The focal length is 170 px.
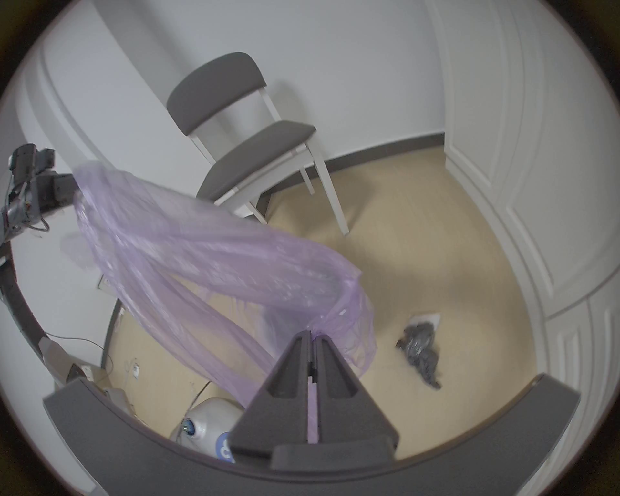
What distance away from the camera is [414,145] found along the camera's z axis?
786mm

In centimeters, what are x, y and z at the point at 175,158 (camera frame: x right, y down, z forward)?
(-64.2, -42.6, 59.7)

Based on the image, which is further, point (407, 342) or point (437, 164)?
point (437, 164)

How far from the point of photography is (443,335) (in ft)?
1.199

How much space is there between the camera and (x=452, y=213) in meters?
0.539

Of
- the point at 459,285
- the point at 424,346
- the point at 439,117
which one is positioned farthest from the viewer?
the point at 439,117

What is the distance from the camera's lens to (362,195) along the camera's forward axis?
0.784 m

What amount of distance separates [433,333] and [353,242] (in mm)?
425

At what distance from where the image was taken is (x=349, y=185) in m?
0.857

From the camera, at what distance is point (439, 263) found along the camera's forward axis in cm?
47.6

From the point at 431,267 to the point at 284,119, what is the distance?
0.942m

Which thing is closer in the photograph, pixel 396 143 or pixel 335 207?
pixel 335 207

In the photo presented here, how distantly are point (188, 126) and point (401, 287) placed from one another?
38.76 inches

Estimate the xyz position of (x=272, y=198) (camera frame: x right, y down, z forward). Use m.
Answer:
(-0.256, -0.335, 1.088)

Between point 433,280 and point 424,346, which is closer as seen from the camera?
point 424,346

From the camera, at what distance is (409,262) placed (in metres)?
0.524

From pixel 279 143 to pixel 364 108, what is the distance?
2.086ft

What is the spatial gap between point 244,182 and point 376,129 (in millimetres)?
779

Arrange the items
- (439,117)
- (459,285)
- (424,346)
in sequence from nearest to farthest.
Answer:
1. (424,346)
2. (459,285)
3. (439,117)

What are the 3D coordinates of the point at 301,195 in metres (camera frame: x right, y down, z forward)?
(-0.051, -0.319, 0.975)

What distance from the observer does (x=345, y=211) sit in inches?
30.20

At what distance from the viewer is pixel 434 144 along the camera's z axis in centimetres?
75.4

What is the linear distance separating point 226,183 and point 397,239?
592 millimetres
